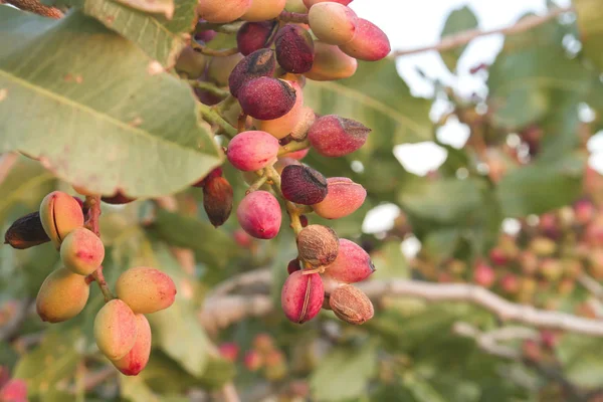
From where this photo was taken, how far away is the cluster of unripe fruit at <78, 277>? 31.7 centimetres
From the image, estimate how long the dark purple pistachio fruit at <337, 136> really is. 2.0 centimetres
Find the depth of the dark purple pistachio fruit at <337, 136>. 32.5 centimetres
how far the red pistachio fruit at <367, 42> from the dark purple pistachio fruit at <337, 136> 3.5 centimetres
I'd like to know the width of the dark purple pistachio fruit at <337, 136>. 1.3 centimetres
